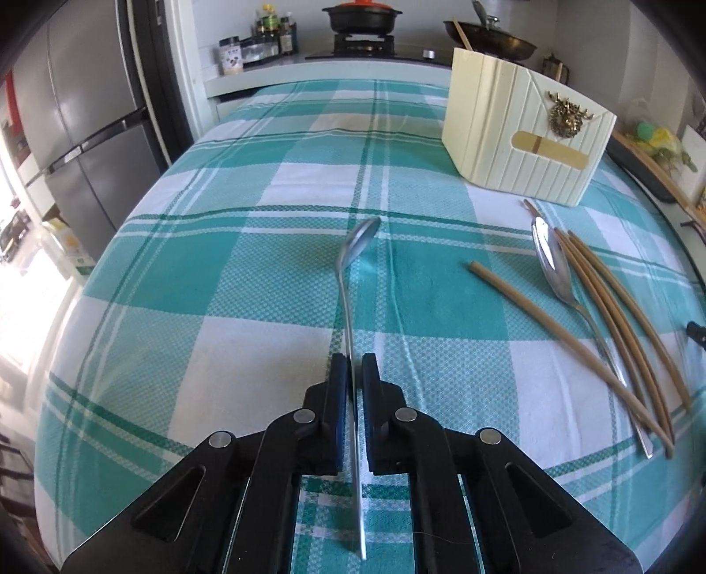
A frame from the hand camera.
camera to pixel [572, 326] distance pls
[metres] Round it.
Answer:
Roughly 0.14 m.
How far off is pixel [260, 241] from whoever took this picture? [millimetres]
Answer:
It's 180 mm away.
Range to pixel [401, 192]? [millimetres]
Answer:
I'd say 212 mm.
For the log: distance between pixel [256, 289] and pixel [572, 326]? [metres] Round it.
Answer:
My estimate is 0.21 m.
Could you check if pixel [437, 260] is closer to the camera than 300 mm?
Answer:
yes
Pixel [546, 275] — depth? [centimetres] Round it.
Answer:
About 15 cm.
